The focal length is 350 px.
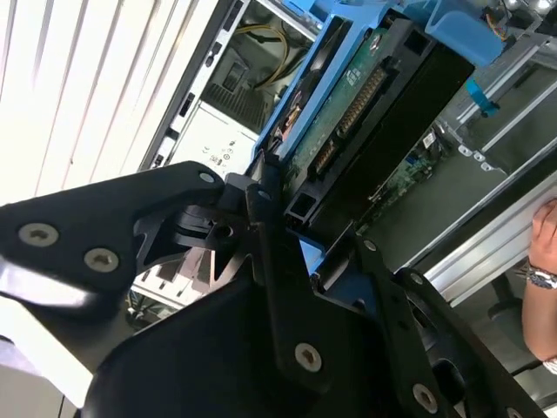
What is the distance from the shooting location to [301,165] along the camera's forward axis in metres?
0.13

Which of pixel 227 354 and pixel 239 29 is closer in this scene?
pixel 227 354

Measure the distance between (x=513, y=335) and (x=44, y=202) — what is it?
0.98m

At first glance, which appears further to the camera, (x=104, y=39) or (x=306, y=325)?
(x=104, y=39)

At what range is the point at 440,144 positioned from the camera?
17.44 inches

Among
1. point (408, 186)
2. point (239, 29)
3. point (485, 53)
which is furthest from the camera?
point (408, 186)

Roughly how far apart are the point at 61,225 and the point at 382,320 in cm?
7.5

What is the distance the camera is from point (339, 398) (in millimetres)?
65

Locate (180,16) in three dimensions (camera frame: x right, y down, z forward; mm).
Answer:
(-125, -247, 444)

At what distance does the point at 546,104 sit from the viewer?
0.39 meters

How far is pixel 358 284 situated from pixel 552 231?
1.993 feet

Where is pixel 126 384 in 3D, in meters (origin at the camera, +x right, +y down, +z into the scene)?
(-0.023, 0.027, 0.052)

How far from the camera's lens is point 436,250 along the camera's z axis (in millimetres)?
413

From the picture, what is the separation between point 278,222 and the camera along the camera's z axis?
0.339 feet

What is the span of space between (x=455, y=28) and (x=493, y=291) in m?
1.05

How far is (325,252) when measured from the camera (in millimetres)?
132

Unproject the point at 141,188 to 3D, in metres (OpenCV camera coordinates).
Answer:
(-0.035, -0.005, 0.090)

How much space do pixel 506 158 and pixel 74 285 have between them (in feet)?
1.51

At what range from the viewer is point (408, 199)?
1.743ft

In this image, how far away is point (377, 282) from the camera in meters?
0.10

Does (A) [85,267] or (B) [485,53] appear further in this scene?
(B) [485,53]

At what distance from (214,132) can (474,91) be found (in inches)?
9.58

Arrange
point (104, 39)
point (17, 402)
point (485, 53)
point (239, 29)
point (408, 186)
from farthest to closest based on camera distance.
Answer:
1. point (17, 402)
2. point (408, 186)
3. point (104, 39)
4. point (239, 29)
5. point (485, 53)
